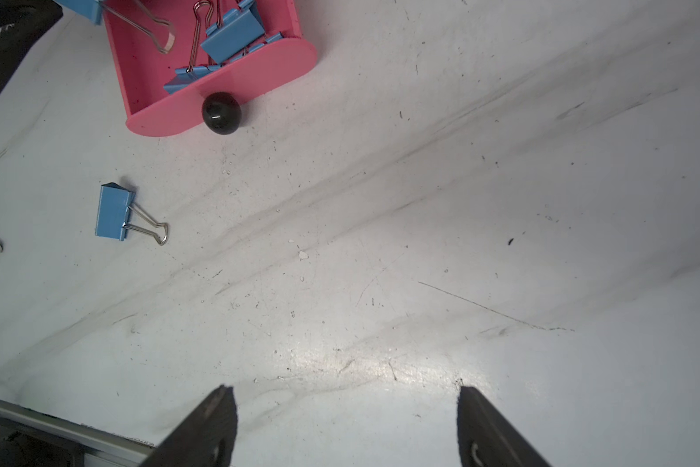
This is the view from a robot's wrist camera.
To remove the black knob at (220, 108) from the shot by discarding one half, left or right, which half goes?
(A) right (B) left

B

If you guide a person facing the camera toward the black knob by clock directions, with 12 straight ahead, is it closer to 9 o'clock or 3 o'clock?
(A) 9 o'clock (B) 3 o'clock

B

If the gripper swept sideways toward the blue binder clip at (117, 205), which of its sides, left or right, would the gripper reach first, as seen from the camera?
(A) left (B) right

B

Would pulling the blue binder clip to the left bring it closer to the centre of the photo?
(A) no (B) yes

A

